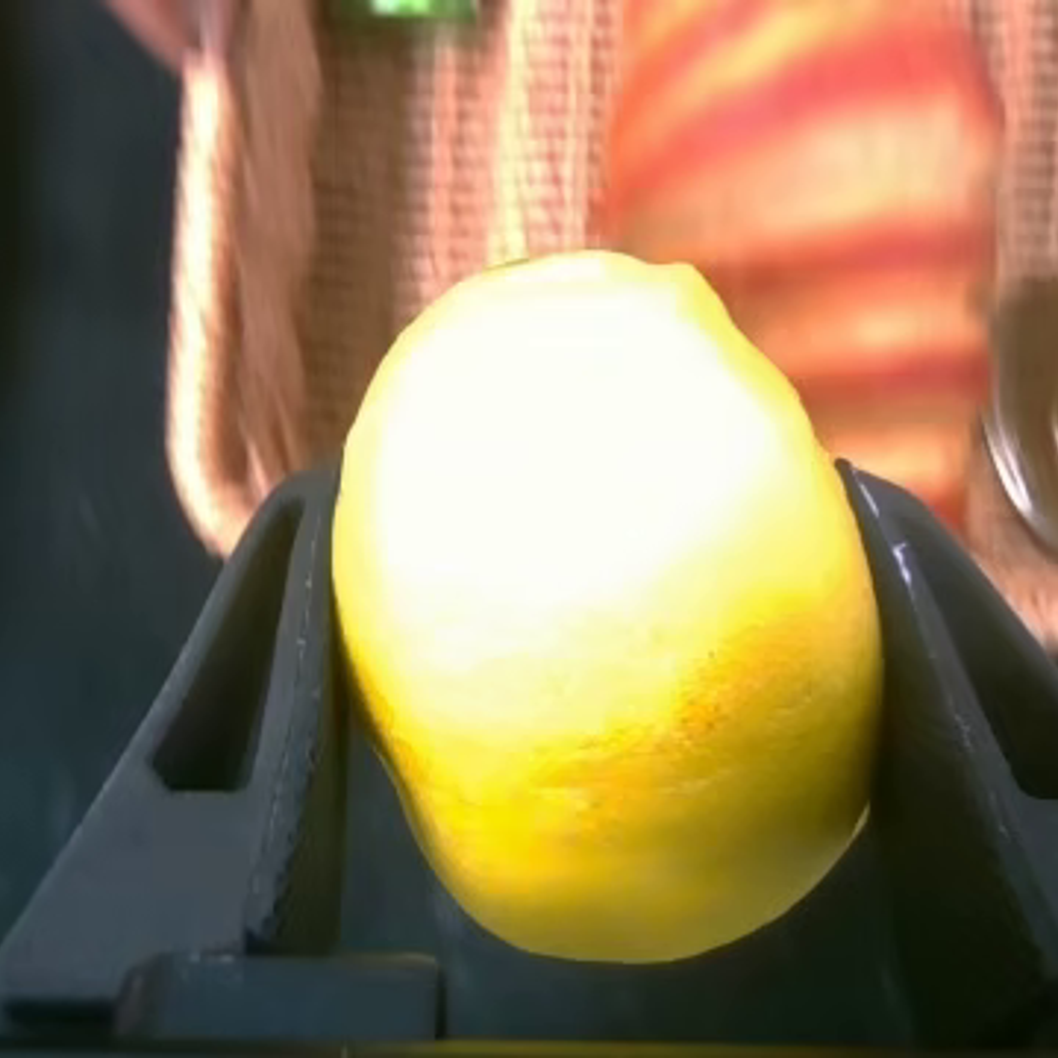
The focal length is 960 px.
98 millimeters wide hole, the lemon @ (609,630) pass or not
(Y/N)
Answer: Y
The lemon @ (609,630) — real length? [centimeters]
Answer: about 8.4 centimeters
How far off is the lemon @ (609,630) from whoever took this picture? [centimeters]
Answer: about 9.5 centimeters
